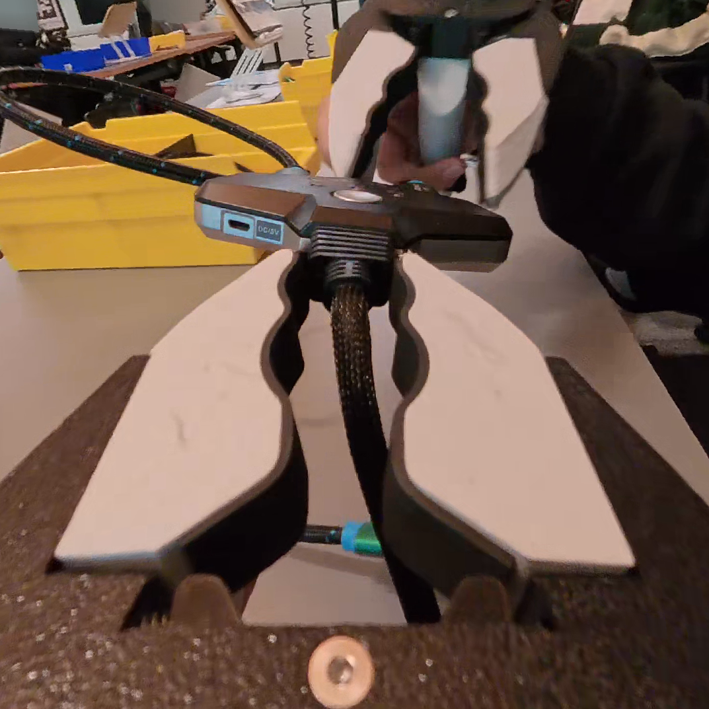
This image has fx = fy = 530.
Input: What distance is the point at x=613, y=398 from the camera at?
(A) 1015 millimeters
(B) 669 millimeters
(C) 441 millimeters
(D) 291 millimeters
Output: (D) 291 millimeters
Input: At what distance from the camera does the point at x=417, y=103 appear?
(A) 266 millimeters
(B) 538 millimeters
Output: (A) 266 millimeters
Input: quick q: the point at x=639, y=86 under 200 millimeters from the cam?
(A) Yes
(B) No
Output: (B) No
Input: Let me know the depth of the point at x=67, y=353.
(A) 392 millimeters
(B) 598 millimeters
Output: (A) 392 millimeters
